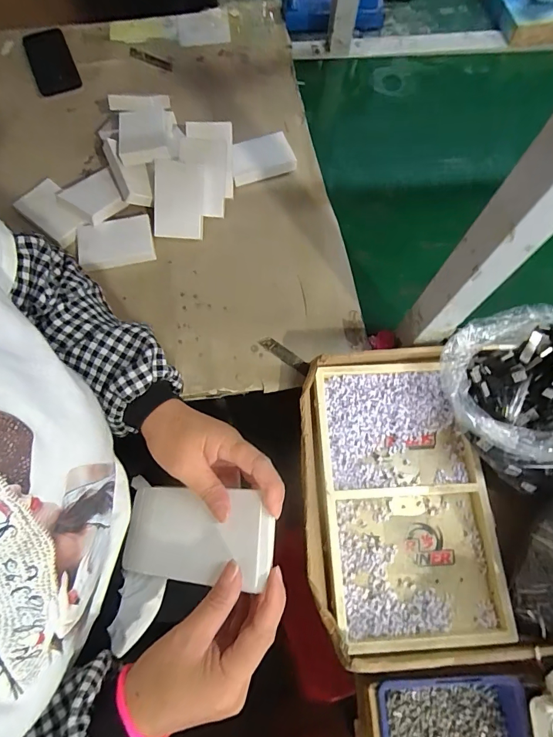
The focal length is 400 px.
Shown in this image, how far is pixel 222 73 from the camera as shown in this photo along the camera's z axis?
0.784m

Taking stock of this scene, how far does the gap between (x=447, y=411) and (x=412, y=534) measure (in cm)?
16.5

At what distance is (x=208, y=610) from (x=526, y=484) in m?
0.385

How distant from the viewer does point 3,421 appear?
0.216 m

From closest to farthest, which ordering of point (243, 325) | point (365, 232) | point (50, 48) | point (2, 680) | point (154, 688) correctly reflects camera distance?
point (2, 680) < point (154, 688) < point (243, 325) < point (365, 232) < point (50, 48)

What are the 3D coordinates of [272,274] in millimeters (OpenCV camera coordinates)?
(-7, -150, 639)

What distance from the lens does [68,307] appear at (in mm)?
351

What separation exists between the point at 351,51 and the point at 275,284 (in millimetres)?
594

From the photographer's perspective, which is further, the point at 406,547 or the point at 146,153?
the point at 146,153

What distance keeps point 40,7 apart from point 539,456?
55.49 inches

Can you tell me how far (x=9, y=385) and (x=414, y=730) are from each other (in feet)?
1.605

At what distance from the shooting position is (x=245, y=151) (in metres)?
0.691

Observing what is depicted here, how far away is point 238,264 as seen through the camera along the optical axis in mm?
643

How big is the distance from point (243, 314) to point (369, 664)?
45.8cm

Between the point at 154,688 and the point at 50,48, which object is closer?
the point at 154,688

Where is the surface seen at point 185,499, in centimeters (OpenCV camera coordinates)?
(-7.7, 11.1, 34.3)

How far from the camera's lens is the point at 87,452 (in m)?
0.262

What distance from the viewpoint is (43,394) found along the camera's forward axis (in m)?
0.242

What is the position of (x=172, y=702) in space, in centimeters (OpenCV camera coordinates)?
(-6.6, 21.0, 25.3)

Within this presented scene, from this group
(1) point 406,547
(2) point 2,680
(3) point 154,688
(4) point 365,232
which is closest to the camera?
(2) point 2,680

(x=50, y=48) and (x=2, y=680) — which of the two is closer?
(x=2, y=680)

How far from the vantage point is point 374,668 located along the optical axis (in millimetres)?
404

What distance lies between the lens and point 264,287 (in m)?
0.632
